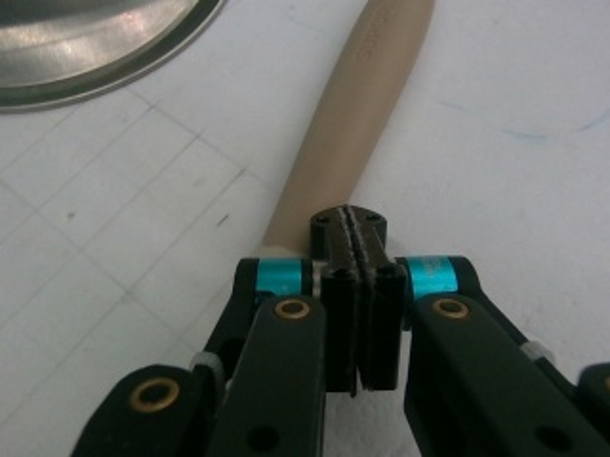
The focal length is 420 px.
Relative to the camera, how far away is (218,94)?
0.136 meters

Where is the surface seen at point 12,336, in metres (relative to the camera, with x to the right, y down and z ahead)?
(-0.075, 0.028, 0.104)

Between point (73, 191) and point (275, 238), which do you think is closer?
point (275, 238)

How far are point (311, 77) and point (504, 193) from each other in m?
0.071

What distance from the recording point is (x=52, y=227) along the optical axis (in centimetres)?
11.6

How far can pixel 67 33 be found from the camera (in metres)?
0.136

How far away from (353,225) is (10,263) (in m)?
0.095

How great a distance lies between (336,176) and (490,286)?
5.1 cm

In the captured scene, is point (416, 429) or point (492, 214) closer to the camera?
point (416, 429)

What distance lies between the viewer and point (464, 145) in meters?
0.128

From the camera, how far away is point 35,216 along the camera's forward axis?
118 mm

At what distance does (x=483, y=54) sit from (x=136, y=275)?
0.134 metres

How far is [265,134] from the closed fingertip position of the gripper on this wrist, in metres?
0.044

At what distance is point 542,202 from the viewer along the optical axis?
12.1cm

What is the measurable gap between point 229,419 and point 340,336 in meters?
0.032

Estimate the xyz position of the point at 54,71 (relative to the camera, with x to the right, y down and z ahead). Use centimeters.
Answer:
(-8.1, -5.1, 13.2)

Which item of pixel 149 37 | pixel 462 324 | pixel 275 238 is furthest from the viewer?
pixel 149 37

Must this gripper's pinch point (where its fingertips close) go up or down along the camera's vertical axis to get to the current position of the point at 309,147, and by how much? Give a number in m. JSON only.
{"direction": "up", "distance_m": 0.027}

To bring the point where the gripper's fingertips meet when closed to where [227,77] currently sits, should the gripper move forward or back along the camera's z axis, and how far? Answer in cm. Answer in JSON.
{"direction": "forward", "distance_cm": 2.6}

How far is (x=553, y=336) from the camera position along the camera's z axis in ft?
0.347

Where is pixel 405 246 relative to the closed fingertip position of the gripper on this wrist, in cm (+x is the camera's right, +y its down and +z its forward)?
(2.0, -0.1, 0.3)

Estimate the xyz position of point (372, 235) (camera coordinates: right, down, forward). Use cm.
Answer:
(1.4, 0.1, 8.4)

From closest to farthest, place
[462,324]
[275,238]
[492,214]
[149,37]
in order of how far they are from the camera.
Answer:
[462,324]
[275,238]
[492,214]
[149,37]

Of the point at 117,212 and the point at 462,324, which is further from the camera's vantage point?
the point at 117,212

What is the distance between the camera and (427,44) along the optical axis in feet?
0.476

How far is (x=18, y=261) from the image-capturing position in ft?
0.368
